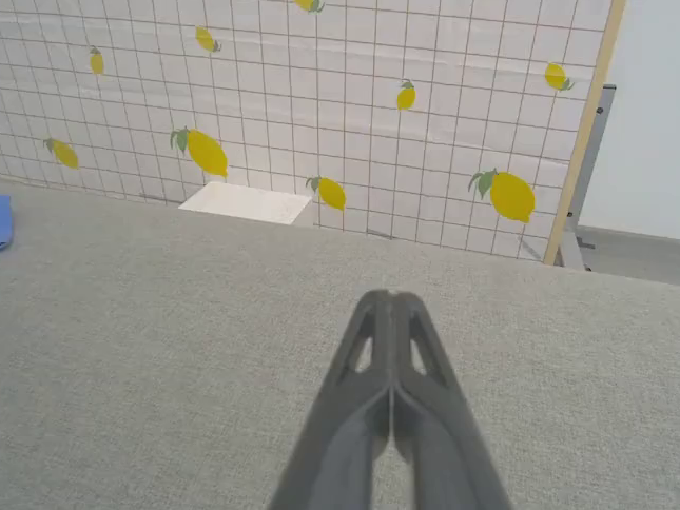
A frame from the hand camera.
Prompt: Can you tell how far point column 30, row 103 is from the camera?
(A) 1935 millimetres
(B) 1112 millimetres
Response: B

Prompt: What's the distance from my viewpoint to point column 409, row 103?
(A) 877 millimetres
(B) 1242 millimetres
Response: A

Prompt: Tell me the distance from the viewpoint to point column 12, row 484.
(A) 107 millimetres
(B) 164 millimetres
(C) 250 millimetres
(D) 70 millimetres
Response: C

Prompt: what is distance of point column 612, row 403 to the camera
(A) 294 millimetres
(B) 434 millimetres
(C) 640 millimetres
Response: A

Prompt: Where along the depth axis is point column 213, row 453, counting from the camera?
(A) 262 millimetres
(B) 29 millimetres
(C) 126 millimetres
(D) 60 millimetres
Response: A

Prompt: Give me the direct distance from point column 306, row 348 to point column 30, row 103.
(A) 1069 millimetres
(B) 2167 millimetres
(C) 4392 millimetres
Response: A

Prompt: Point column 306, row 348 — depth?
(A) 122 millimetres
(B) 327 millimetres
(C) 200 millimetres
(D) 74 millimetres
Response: B

